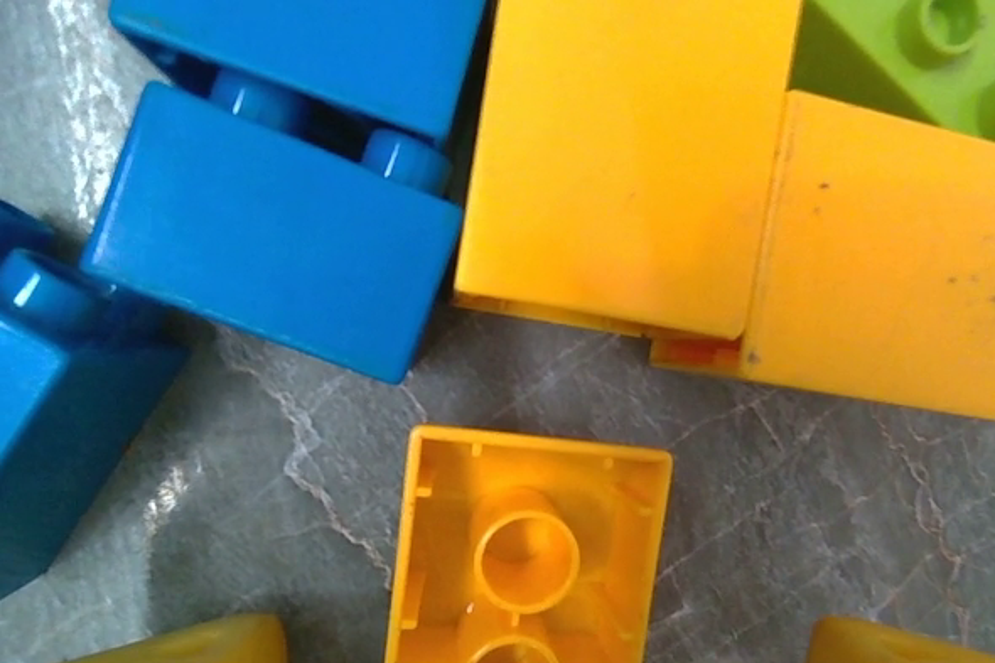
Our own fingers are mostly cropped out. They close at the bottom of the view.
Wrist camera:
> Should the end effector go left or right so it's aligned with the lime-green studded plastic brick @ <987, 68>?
right
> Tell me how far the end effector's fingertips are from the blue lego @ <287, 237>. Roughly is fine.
6 centimetres
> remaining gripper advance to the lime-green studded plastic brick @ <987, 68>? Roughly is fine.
3 centimetres
